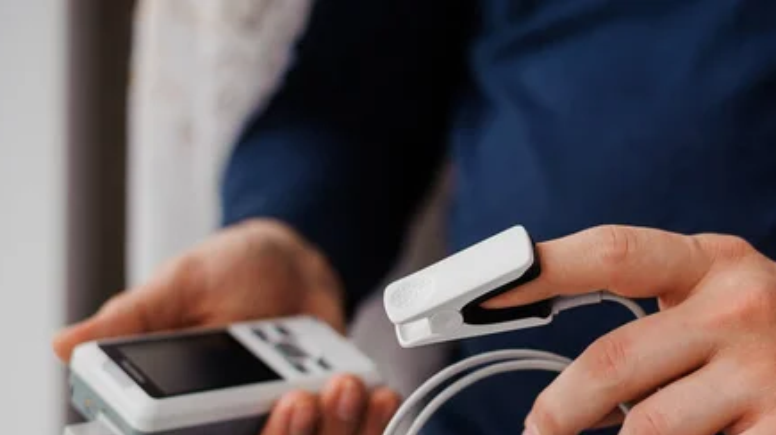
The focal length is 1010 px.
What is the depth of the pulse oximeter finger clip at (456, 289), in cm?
36.2
